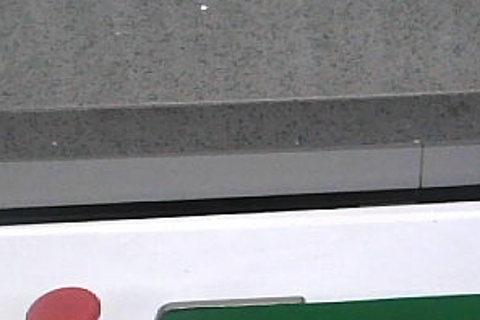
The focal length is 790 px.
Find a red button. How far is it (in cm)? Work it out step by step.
Pixel: (65, 312)
Edges: (26, 315), (99, 315)
Span in the image = 99 - 26 = 73 px
Actual span ≈ 3.8 cm
Distance = focal length · actual span / span in the image = 790 · 3.8 / 73 = 41.1 cm
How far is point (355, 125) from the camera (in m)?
0.551
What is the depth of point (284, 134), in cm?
55.5
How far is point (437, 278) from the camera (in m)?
0.539
